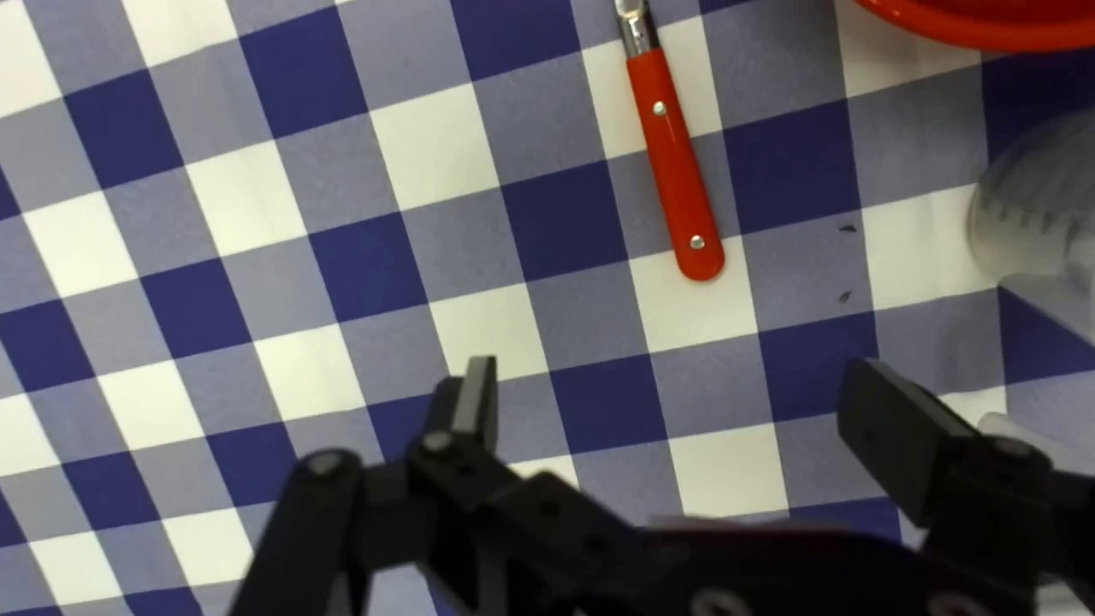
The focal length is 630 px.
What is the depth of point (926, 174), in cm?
22.7
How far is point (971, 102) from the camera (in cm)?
21.8
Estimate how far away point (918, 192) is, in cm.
22.9
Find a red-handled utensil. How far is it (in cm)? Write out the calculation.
Location: (674, 162)
Edges: (646, 144), (688, 133)
Size in pixels = √((688 − 646)² + (144 − 133)²) = 43 px
Real size ≈ 1.6 cm
Distance = focal length × real size ÷ size in pixels = 630 × 1.6 ÷ 43 = 23.4 cm
